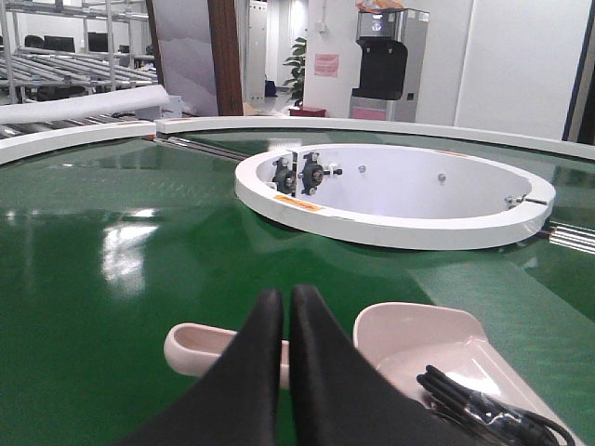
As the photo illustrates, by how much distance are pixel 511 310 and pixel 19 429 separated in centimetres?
45.7

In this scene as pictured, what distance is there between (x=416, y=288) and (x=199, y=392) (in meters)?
0.49

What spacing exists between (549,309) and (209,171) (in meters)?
0.69

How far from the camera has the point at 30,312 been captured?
0.44 m

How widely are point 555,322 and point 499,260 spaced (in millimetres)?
147

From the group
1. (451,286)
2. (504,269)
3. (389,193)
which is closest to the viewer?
(451,286)

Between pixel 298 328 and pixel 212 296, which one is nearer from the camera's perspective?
pixel 298 328

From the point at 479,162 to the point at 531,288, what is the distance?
0.56m

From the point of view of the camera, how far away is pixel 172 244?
2.004ft

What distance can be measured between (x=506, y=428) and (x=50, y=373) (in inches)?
13.10

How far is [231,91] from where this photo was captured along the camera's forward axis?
77.99 inches

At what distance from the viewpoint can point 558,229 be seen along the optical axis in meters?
0.75

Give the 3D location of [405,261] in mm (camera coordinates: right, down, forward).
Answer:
(160, 76, 591)

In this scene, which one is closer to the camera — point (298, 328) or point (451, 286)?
point (298, 328)

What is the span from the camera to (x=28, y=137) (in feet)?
3.39

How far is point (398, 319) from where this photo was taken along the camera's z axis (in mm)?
397

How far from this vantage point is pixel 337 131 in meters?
1.69

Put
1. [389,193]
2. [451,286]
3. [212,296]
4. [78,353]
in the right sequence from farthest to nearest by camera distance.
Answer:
[389,193]
[451,286]
[212,296]
[78,353]

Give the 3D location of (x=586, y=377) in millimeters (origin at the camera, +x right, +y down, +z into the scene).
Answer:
(258, 148, 388)

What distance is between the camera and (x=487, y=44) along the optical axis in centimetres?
335.4

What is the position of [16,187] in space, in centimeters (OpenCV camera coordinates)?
(-45.8, -2.7, 80.6)

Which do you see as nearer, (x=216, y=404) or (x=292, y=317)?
(x=216, y=404)

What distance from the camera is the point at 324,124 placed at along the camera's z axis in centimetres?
174.3
